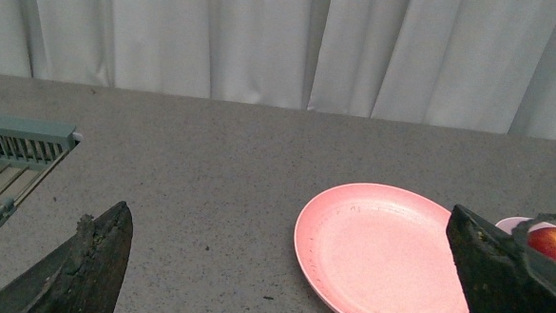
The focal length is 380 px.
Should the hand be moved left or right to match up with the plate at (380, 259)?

Right, I think.

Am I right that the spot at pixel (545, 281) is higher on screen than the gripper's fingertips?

No.

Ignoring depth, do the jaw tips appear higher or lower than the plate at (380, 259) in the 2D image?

The jaw tips are higher in the 2D image.

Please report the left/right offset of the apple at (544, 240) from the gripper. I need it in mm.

Something like 308 millimeters to the right.

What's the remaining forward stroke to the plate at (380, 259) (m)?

0.243 meters from the fingertips.

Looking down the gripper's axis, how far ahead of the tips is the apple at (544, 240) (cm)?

22.3 centimeters in the pointing direction.

